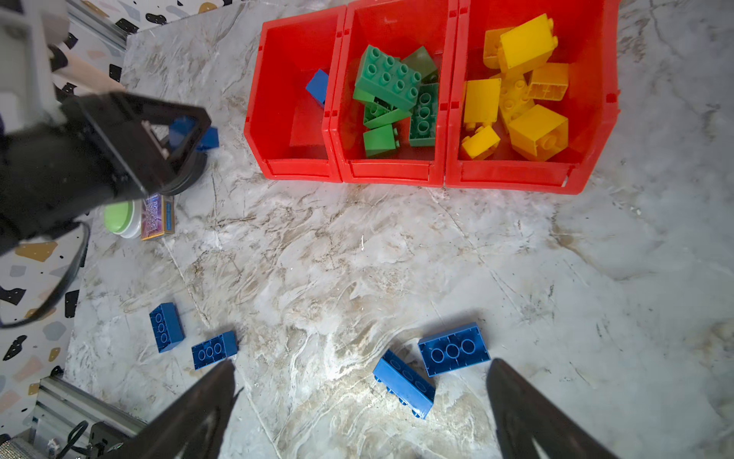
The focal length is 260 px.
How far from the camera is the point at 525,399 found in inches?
2.88

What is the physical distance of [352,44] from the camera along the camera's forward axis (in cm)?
28.7

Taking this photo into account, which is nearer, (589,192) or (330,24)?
(589,192)

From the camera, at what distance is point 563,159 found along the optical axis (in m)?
0.247

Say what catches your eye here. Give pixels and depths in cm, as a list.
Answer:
- small patterned box [156,217]: 44.8 cm

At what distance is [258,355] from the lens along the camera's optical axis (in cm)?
36.5

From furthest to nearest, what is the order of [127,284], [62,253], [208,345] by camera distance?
[62,253], [127,284], [208,345]

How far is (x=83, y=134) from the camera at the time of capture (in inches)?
6.70

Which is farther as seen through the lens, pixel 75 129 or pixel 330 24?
pixel 330 24

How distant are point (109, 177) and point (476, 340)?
0.340 metres

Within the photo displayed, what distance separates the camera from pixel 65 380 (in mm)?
515

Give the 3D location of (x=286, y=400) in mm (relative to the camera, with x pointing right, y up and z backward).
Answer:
(-99, -215, -341)

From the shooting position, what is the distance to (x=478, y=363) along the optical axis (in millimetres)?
252

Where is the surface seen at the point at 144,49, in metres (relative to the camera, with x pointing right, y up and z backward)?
(-0.471, 0.362, -0.558)

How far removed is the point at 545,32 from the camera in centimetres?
23.4

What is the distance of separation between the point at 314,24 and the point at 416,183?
0.720 feet

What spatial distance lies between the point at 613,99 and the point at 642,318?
182 millimetres

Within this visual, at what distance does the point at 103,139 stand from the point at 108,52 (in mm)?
699
